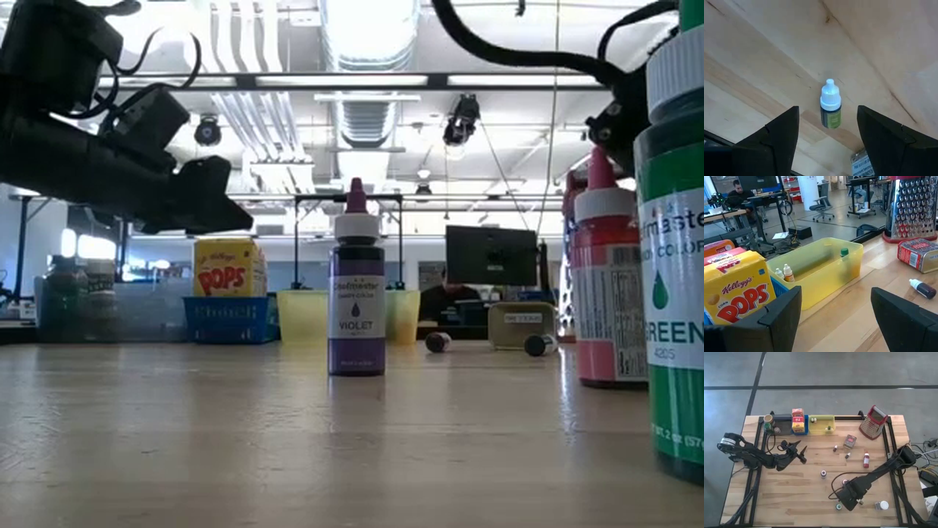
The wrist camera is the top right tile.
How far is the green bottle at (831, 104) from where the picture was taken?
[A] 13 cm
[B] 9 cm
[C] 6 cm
[A] 13 cm
